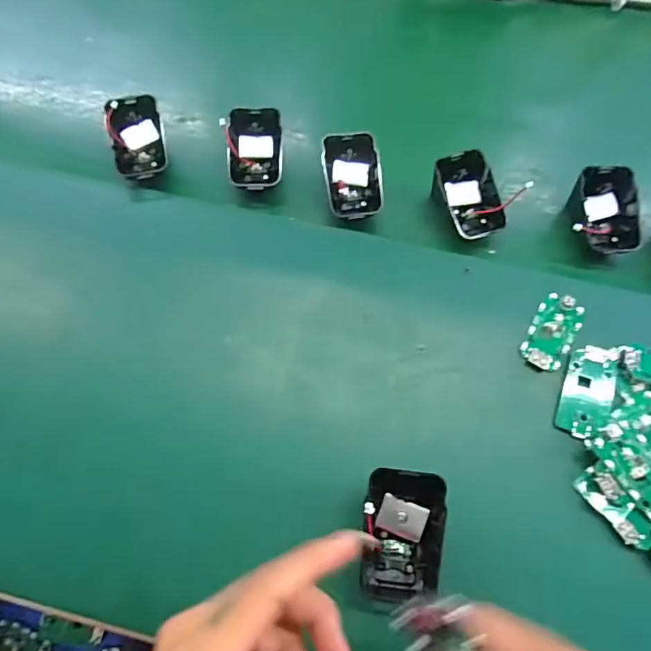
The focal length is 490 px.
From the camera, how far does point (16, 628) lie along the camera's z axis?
46.2cm

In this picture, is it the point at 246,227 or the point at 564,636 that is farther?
the point at 246,227

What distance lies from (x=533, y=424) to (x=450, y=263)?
0.132m

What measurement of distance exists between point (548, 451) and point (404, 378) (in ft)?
0.341

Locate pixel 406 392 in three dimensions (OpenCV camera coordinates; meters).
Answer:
(0.056, 0.046, 0.333)

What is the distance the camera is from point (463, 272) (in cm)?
37.5

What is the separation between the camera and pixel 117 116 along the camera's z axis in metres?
0.398

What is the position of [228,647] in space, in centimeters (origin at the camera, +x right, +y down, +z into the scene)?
(-3.6, 12.0, 18.1)

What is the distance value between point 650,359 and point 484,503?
0.158 metres

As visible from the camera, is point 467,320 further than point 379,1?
No

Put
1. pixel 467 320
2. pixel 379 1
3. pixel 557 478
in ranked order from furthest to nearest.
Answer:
pixel 379 1 > pixel 467 320 > pixel 557 478

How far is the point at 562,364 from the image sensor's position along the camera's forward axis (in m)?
0.339

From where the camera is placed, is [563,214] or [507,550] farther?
[563,214]

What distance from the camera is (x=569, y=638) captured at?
0.939 ft

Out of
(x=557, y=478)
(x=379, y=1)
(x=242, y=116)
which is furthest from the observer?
(x=379, y=1)

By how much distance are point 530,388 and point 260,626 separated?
0.233 m

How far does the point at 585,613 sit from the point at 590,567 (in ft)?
0.085

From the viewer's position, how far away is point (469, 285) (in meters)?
0.370

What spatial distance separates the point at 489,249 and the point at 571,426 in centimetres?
15.2

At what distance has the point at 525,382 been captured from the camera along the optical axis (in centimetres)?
33.7

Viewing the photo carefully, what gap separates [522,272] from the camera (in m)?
0.379

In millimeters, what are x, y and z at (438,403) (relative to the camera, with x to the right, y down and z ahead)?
(76, 53, 328)

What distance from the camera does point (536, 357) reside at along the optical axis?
34.1cm
